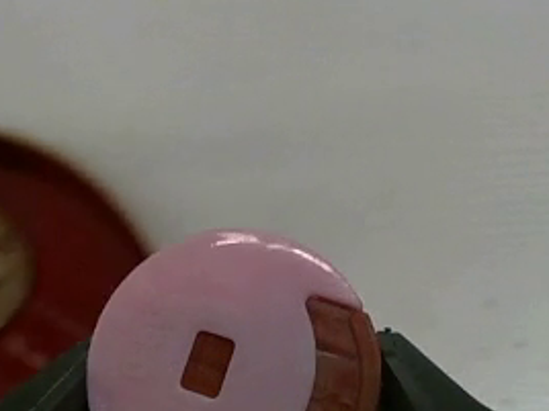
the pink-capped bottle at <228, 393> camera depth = 12.0 centimeters
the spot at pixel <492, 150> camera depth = 35.8 centimeters
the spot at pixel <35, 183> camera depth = 38.8 centimeters
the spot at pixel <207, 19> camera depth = 42.3 centimeters
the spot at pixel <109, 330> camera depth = 12.7 centimeters
